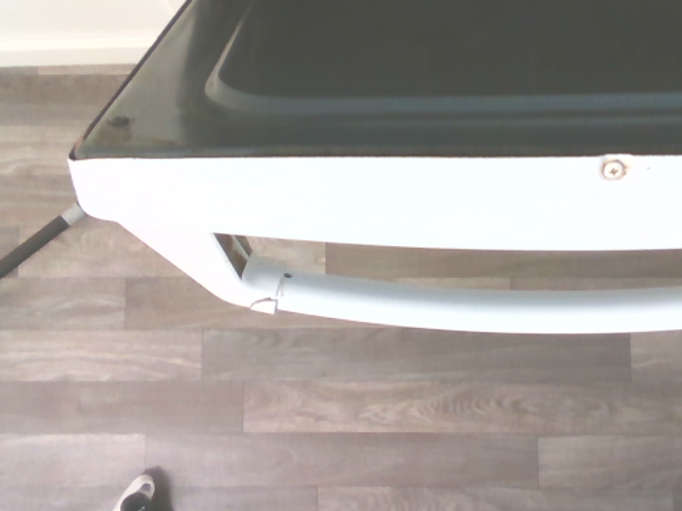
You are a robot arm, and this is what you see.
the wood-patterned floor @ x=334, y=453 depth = 113.8 cm
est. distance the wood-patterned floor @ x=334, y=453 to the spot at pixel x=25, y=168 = 56.4 cm
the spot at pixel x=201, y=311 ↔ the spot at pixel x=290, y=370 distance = 14.0 cm
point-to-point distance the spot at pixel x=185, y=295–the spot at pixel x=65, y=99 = 31.9 cm
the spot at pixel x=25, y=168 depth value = 119.1 cm
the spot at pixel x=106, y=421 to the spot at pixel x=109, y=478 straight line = 7.2 cm
